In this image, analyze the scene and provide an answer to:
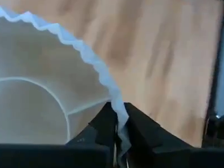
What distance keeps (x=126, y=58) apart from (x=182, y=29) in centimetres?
14.8

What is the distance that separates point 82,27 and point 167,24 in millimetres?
182

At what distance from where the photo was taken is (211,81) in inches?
15.44

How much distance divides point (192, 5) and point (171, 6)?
2.15 inches

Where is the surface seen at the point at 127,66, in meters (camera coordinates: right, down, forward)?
(0.028, -0.033, 0.350)

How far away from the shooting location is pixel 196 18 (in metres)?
0.410

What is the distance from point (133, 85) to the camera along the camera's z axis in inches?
13.66

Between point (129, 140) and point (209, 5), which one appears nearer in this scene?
point (129, 140)

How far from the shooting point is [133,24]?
36.9cm

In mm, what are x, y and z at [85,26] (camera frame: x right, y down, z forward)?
(-52, -112, 343)

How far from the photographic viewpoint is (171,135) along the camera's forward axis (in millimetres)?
67

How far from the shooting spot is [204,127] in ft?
1.215

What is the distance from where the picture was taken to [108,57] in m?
0.344

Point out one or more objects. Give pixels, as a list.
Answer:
- white pot (17, 101)

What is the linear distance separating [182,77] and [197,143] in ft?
0.434

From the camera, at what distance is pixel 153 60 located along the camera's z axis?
36.6 centimetres

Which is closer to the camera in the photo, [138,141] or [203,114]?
[138,141]
